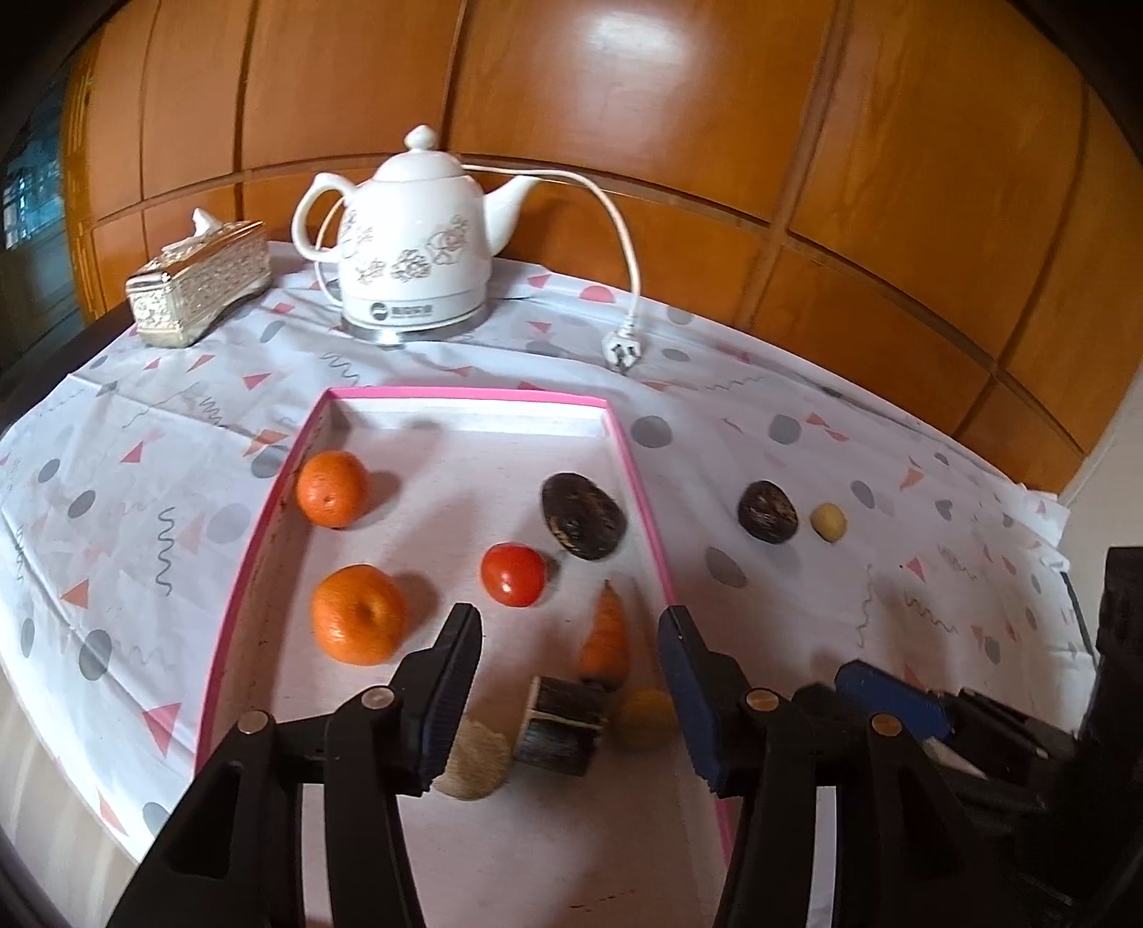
Picture-wise, is the carrot at column 605, row 659 up or down from the pink-rimmed tray at column 621, row 845? -> up
Tell me whether the pink-rimmed tray at column 621, row 845 is left or right of the white kettle at column 422, row 233 in the image. -> right
To put the silver tissue box at column 236, row 272 where the carrot at column 605, row 659 is, should it go right or left in the photo? -> right
Given a 5 in finger opening, is the dark round fruit at column 585, row 520 too wide? (Y/N) -> N
Which way in the image, up or down, should the robot move the silver tissue box at column 236, row 272 to put it at the pink-rimmed tray at column 621, row 845? -> down
Is the silver tissue box at column 236, row 272 farther from the camera than the dark round fruit at column 585, row 520? Answer farther if so, closer if not. -> farther
